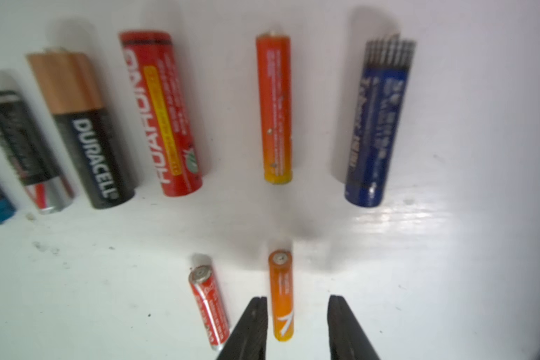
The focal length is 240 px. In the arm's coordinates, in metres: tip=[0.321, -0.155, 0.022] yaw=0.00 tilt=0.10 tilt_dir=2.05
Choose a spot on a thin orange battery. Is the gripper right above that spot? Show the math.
Thin orange battery: pixel (281, 295)
Where the gripper would land: (301, 279)
Gap right in the picture ≈ -0.008 m
Gap up in the picture ≈ 0.000 m
Picture right, in the arm's axes = (cos(yaw), sin(yaw)) = (cos(0.00), sin(0.00)) = (1.000, 0.000)
Picture up, in the arm's axes = (-sin(yaw), cos(yaw)) = (0.000, 1.000)
Move = gap right × picture right + gap up × picture up = -0.008 × (1.000, 0.000) + 0.000 × (0.000, 1.000) = (-0.008, 0.000) m
New position = tip + move = (0.321, -0.155) + (-0.008, 0.000) = (0.313, -0.155) m
Distance to move = √((-0.008)² + 0.000²) = 0.008 m
Lined up (within 0.02 m)? 0.008 < 0.02, so yes
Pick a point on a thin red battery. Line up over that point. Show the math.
Thin red battery: pixel (210, 307)
Where the gripper would land: (301, 279)
Gap right in the picture ≈ -0.041 m
Gap up in the picture ≈ -0.010 m
Picture right, in the arm's axes = (cos(yaw), sin(yaw)) = (cos(0.00), sin(0.00)) = (1.000, 0.000)
Picture up, in the arm's axes = (-sin(yaw), cos(yaw)) = (0.000, 1.000)
Move = gap right × picture right + gap up × picture up = -0.041 × (1.000, 0.000) + (-0.010) × (0.000, 1.000) = (-0.041, -0.010) m
New position = tip + move = (0.321, -0.155) + (-0.041, -0.010) = (0.280, -0.165) m
Distance to move = √((-0.041)² + (-0.010)²) = 0.042 m
Lined up before moving (within 0.02 m)? 0.042 ≥ 0.02, so no
